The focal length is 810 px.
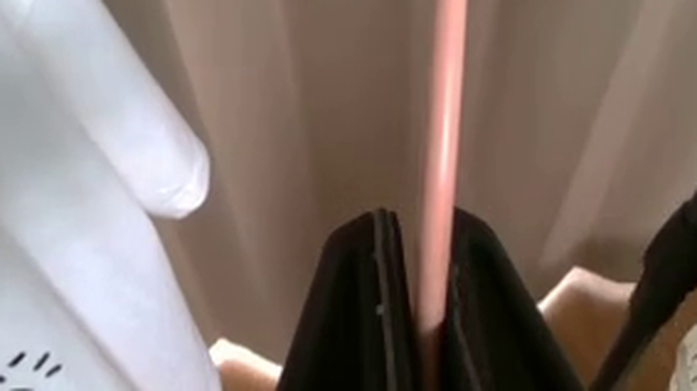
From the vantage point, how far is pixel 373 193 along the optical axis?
3.286 feet

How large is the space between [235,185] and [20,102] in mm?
450

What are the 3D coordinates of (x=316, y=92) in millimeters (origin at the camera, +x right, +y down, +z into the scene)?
(-34, -106, 850)

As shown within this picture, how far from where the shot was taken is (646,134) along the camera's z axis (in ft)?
3.42

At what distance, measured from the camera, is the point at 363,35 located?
2.636ft

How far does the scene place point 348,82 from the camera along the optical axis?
0.85m

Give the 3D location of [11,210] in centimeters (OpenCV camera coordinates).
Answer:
(-16.8, 0.8, 40.2)

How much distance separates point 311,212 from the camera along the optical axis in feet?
3.32

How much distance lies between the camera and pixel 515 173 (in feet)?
3.42

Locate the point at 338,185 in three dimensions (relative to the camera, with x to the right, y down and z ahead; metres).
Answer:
(-0.013, -0.011, 0.981)

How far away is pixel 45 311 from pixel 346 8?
436mm

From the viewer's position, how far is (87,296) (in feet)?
1.62

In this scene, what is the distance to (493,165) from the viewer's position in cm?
103.8

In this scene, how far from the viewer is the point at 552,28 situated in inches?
33.46

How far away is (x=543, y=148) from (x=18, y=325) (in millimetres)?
719

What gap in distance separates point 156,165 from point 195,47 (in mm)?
216

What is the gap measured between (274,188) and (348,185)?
11.5cm
